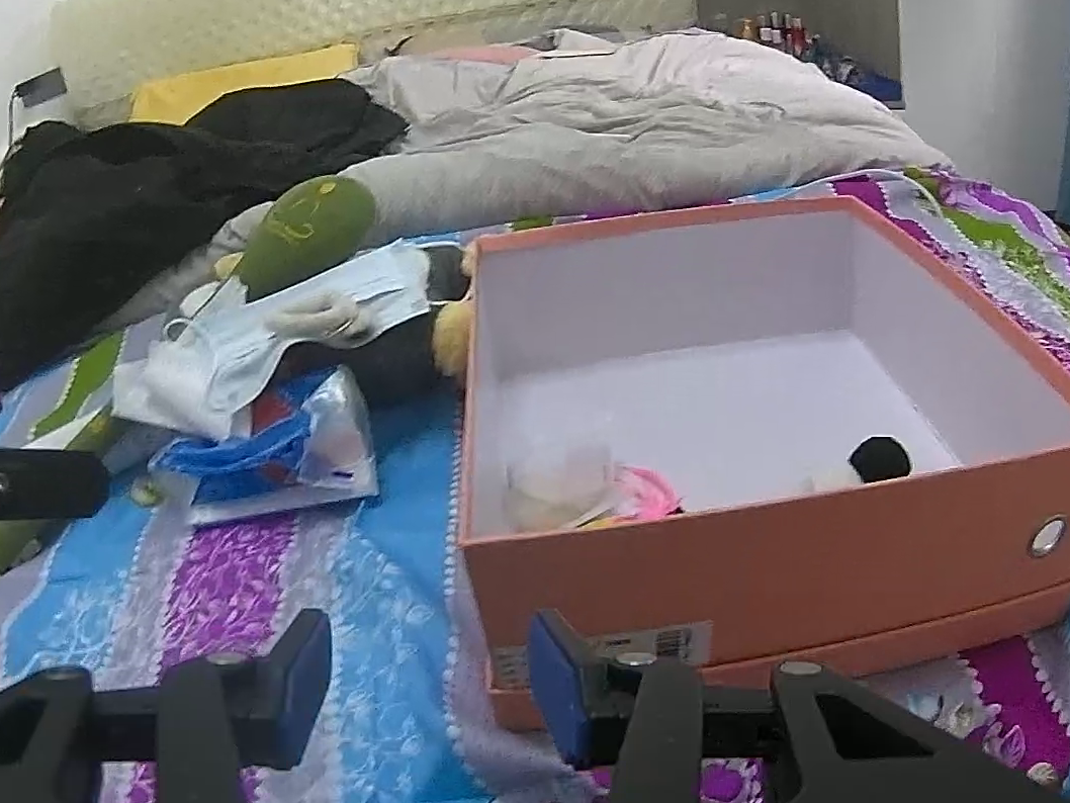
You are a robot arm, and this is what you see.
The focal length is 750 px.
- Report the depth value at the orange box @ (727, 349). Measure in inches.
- about 22.2 in
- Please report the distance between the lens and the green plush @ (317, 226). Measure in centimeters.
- about 57.6 cm
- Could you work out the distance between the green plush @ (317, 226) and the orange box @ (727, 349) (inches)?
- about 13.4 in
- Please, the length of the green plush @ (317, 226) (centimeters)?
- about 12.2 cm
